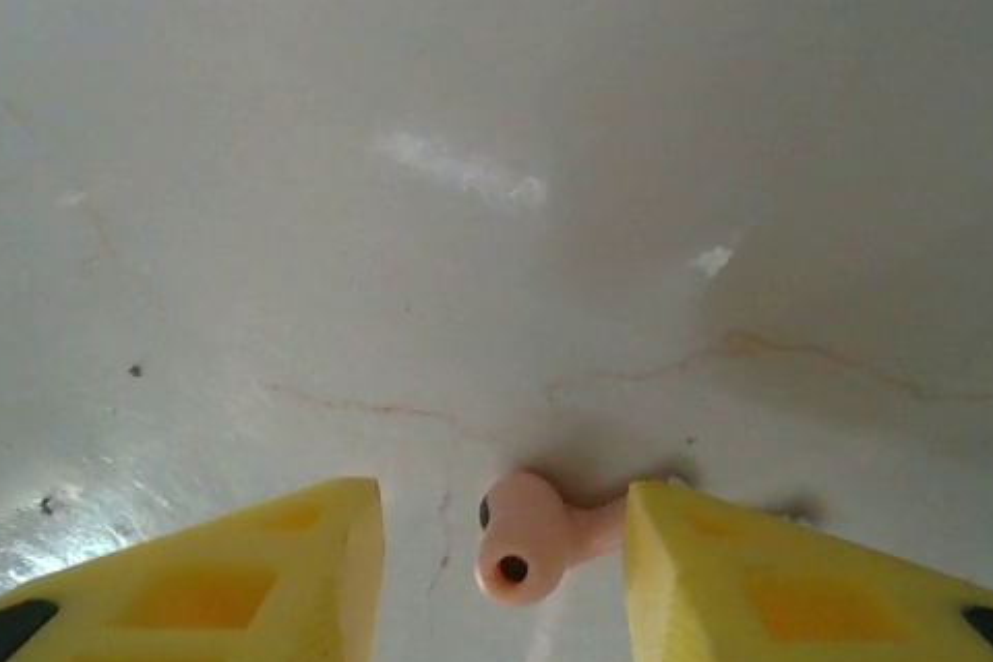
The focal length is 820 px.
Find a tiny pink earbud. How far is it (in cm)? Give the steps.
Position in the image: (534, 534)
Edges: (546, 595), (554, 488)
Span in pixels = √((554 - 546)² + (595 - 488)²) = 107 px
Physical span ≈ 1.5 cm
Distance from the camera = focal length × physical span / span in pixels = 820 × 1.5 / 107 = 11.5 cm
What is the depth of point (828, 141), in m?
0.083
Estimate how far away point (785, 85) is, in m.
0.082
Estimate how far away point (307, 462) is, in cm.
14.8
